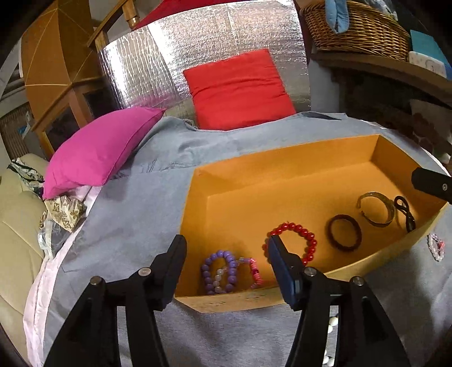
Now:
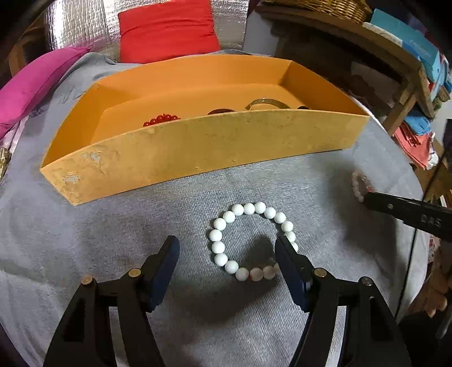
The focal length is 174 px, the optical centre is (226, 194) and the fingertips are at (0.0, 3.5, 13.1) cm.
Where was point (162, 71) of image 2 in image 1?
[265, 161]
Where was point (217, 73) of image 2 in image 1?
[315, 160]
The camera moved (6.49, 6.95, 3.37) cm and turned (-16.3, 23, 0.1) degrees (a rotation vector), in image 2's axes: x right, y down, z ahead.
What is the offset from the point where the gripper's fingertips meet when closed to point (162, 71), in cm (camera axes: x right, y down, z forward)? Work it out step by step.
Same point in image 1: (265, 161)
Lens distortion: too large to triangulate
Depth ≈ 21.2 cm
Right of the camera ≈ -10.1 cm
Down from the camera ≈ -19.5 cm
Offset = (right, down, depth) - fingertips = (-10.1, -19.5, 21.2) - (0.0, 3.5, 13.1) = (-10.1, -23.0, 8.1) cm
If I closed now, would that point be between the fingertips? no
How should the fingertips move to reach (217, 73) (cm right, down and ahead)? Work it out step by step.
Same point in image 1: (315, 160)
Lens distortion: too large to triangulate
Depth ≈ 24.5 cm
Right of the camera ≈ -1.5 cm
Down from the camera ≈ -20.6 cm
Offset = (right, down, depth) - fingertips = (-1.5, -20.6, 24.5) - (0.0, 3.5, 13.1) = (-1.5, -24.1, 11.4) cm
If I closed now, would that point be between the fingertips? no
